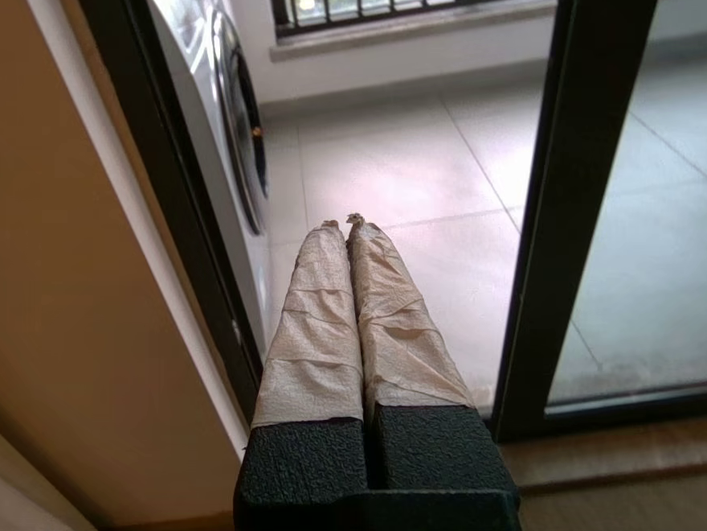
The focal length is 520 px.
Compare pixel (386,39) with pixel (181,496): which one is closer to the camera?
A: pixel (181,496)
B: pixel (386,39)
A
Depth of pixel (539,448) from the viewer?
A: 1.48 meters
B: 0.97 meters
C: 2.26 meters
B
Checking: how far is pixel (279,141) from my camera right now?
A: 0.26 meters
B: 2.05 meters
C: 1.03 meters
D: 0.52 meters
B
